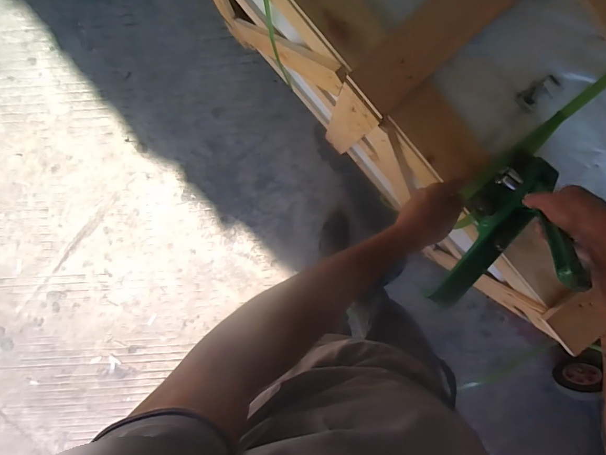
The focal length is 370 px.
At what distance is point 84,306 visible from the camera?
60.27 inches

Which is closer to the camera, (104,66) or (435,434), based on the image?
(435,434)

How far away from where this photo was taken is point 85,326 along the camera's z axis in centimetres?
155.5

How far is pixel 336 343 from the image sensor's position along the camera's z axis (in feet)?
1.637

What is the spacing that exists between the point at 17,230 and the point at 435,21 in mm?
1624

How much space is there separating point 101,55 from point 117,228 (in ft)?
2.030

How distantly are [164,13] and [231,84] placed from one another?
1.146ft

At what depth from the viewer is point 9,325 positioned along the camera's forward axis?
5.361 feet

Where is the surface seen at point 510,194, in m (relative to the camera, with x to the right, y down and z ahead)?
(0.291, -0.046, 0.492)

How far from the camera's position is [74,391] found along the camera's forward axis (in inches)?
66.05

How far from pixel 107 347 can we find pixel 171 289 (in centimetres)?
36.4

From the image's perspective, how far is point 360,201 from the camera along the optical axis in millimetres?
1393

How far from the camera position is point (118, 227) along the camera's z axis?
143.4cm

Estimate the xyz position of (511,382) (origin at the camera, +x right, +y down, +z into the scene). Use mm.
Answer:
(819, 603, 1404)

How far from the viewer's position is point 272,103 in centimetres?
132.9

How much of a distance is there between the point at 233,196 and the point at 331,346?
0.983 metres

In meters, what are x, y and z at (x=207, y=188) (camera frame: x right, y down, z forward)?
(-0.345, -0.147, 1.379)

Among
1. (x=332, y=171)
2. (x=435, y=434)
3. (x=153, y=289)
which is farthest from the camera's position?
(x=153, y=289)

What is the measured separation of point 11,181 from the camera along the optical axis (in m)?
1.466

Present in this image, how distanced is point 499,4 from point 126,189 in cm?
130.4

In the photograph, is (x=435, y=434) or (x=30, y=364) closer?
(x=435, y=434)

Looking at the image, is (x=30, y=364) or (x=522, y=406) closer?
(x=522, y=406)

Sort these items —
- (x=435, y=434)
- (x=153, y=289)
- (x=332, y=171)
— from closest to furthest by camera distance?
(x=435, y=434) → (x=332, y=171) → (x=153, y=289)
